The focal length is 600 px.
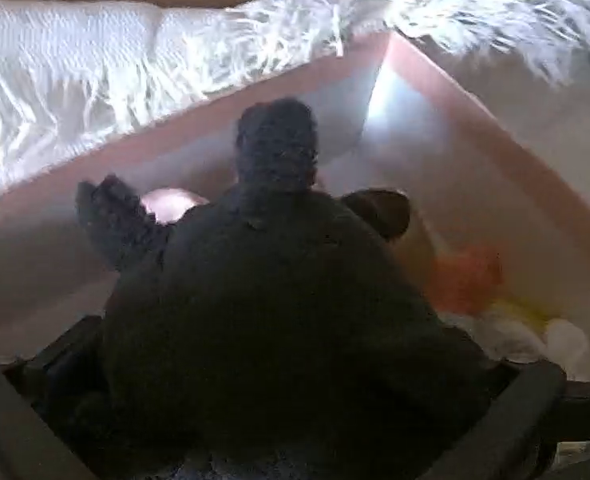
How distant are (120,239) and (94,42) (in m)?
0.087

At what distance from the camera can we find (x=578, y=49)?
221mm

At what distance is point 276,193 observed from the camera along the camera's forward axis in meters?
0.126

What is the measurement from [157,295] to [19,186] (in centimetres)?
5.7

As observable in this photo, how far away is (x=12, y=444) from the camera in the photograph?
0.071 metres

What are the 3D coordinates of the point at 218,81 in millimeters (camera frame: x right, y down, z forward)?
(-25, -53, 193)

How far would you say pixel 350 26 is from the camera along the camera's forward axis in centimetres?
20.3

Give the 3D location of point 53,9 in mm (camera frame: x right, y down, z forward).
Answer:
(-80, -76, 176)

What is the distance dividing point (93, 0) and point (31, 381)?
0.154 meters

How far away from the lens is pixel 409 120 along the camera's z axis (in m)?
0.221

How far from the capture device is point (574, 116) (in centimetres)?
24.5

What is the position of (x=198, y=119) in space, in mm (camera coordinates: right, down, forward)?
(-28, -35, 171)

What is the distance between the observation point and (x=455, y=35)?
204 mm

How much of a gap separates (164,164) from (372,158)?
10.4 centimetres

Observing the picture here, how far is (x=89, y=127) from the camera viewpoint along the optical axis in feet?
0.618

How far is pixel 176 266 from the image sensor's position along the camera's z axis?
0.120 m

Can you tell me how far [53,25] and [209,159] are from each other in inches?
2.72

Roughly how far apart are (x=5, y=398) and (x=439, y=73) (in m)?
0.170
